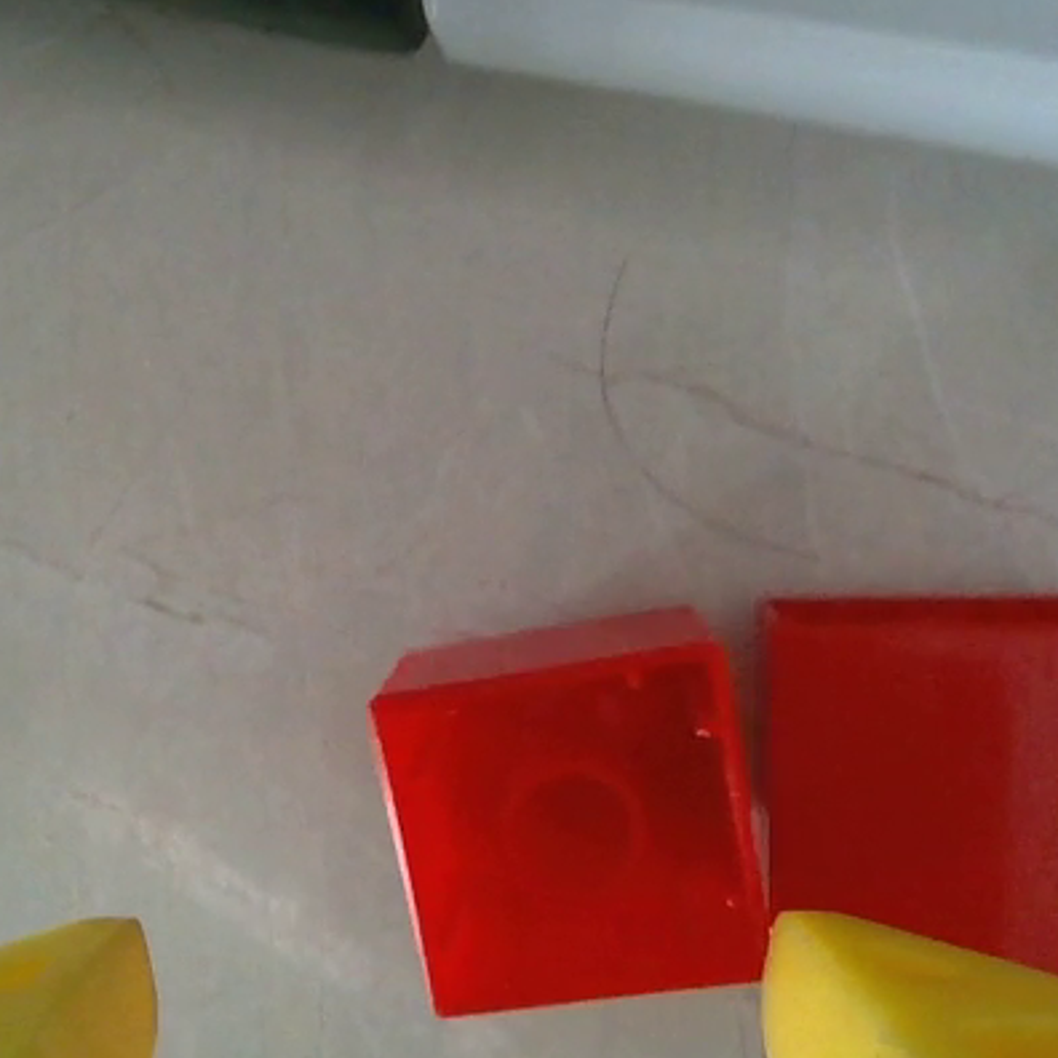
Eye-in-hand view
How wide should I open the fingers to get around the red lego?
Options: 2.6 inches | 1.3 inches | 0.6 inches | 0.3 inches
1.3 inches
